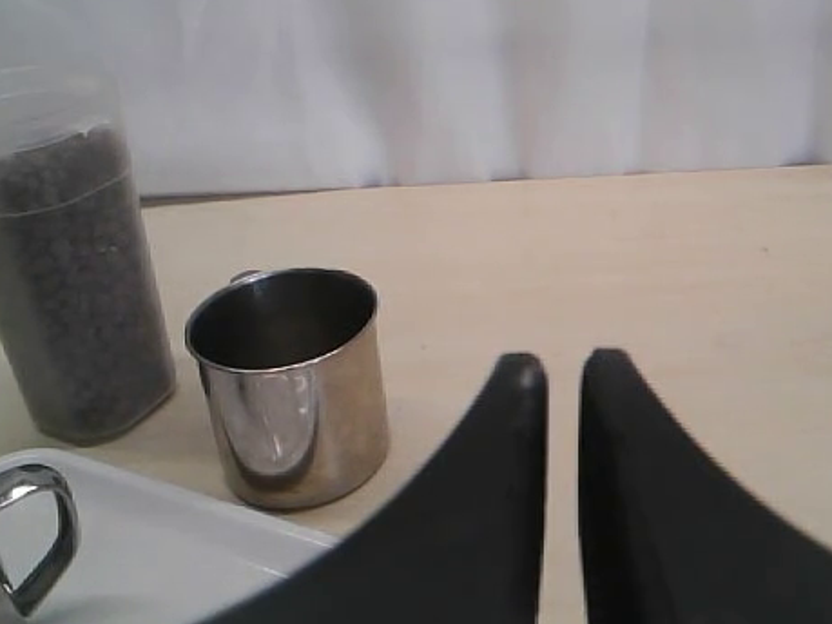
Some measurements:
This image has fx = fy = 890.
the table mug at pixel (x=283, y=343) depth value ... 44cm.
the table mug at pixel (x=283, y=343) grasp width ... 7cm.
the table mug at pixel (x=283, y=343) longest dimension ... 11cm.
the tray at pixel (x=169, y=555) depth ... 38cm.
